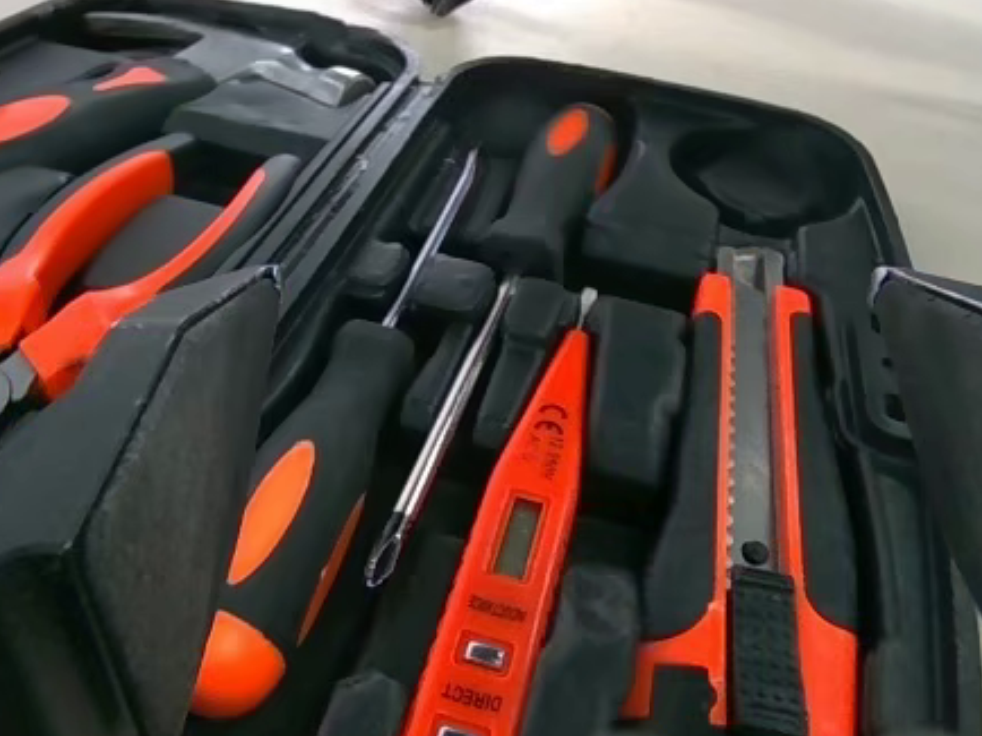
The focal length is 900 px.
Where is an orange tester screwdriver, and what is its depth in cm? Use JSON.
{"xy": [471, 696], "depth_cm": 13.7}
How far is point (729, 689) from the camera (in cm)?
14.5
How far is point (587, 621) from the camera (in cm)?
15.3
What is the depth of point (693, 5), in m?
0.439
